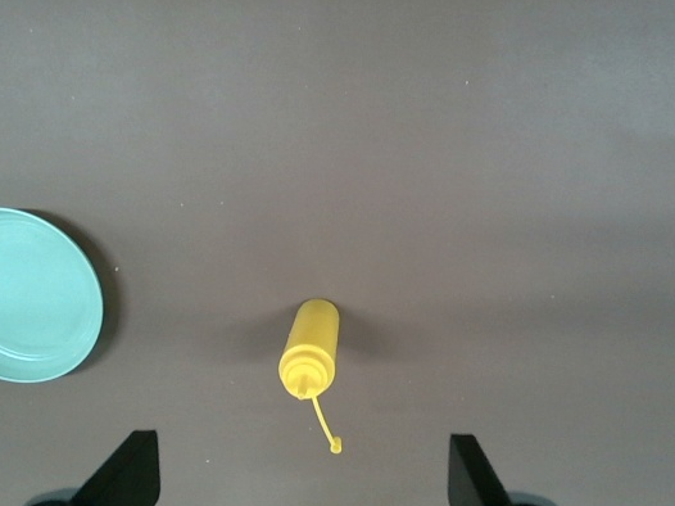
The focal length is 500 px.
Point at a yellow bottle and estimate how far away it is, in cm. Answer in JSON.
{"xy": [308, 357], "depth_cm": 41.0}
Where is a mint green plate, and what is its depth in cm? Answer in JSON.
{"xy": [14, 294], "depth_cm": 55.3}
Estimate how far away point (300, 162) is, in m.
0.513
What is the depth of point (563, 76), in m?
0.486
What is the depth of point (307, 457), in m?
0.600
